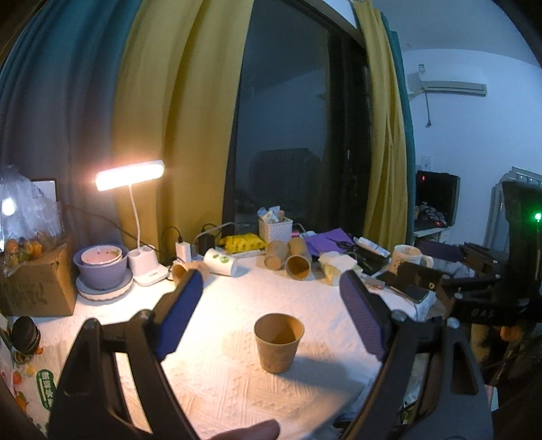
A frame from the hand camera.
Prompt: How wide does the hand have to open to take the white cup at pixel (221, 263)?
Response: 0.063 meters

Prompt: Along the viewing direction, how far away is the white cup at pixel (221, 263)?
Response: 0.550 meters

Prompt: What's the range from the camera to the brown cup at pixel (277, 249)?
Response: 0.628 meters

